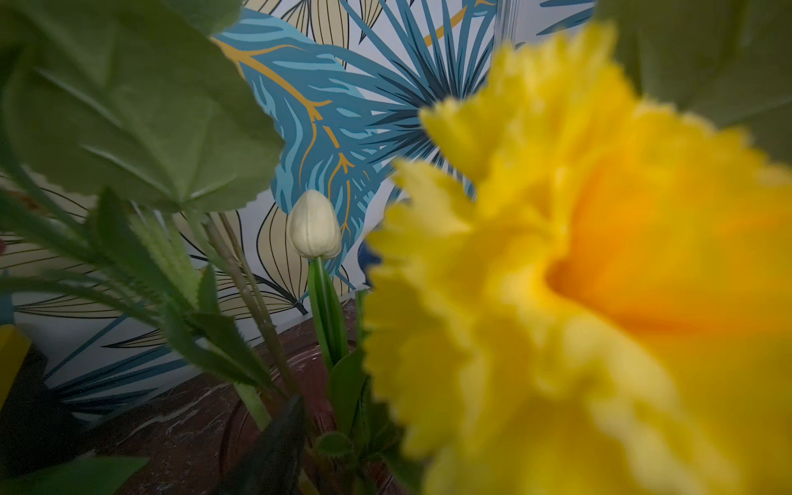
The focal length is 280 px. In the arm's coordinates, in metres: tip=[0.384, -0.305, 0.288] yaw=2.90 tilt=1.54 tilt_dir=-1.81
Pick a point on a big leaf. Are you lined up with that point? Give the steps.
Big leaf: pixel (702, 54)
Going straight down, the gripper lands at: (395, 403)
Error right in the picture ≈ 0.075 m
Error up in the picture ≈ 0.018 m
Picture right, in the arm's axes = (cos(yaw), sin(yaw)) = (cos(2.90), sin(2.90)) = (-0.971, 0.239)
Picture up, in the arm's axes = (-sin(yaw), cos(yaw)) = (-0.239, -0.971)
Move = error right × picture right + error up × picture up = 0.075 × (-0.971, 0.239) + 0.018 × (-0.239, -0.971) = (-0.077, 0.000) m
New position = tip + move = (0.384, -0.305) + (-0.077, 0.000) = (0.307, -0.305) m
Length of the move = √((-0.077)² + 0.000²) = 0.077 m
Lined up (within 0.02 m)? 0.077 ≥ 0.02, so no
